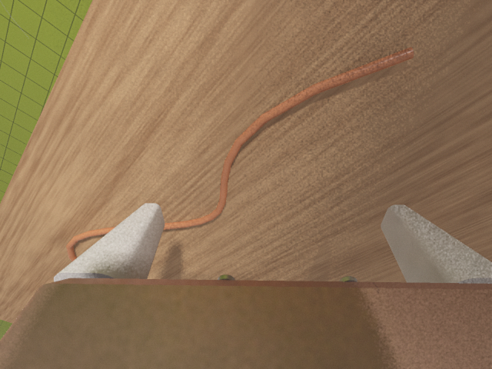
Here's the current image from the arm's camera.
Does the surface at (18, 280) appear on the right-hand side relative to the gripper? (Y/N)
N
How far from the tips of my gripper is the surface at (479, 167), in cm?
14.0
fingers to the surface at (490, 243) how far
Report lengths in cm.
19.8
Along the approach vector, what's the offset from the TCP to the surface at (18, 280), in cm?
6.7
